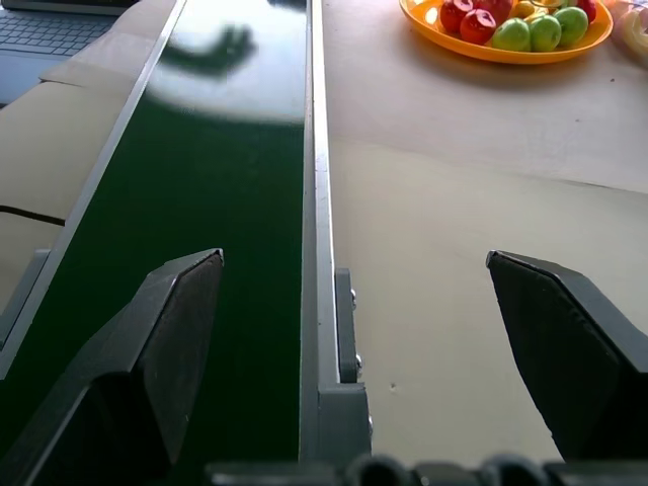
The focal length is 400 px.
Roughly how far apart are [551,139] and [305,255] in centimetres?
23.5

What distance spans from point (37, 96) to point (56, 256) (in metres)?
0.247

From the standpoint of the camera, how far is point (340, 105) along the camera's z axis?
0.312 metres

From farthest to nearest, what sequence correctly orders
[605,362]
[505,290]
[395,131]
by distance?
[395,131] → [505,290] → [605,362]

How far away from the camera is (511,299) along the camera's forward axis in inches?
3.69

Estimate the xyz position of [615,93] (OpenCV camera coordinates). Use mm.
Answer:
(242, -125, 328)

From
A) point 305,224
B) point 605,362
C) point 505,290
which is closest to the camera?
point 605,362

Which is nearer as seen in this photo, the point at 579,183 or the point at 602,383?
the point at 602,383

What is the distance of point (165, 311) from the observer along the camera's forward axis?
69 millimetres

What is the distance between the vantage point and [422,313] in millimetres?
194

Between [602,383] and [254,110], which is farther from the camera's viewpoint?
[254,110]

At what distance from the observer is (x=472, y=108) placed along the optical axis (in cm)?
31.2

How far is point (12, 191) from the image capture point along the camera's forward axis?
24.4cm

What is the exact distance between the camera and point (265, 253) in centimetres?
15.0

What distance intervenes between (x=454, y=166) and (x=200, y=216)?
0.177 m

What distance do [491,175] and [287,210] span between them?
0.162 meters

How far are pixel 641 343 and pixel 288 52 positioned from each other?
234mm

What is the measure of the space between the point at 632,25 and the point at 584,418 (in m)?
0.443

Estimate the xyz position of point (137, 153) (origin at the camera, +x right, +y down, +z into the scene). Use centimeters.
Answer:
(-8.8, -4.3, 18.6)

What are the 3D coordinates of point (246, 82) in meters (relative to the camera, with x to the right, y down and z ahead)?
(-0.043, -0.090, 0.221)

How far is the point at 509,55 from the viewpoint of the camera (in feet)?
1.096

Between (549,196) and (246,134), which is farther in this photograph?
(549,196)

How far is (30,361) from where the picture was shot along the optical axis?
0.126 m
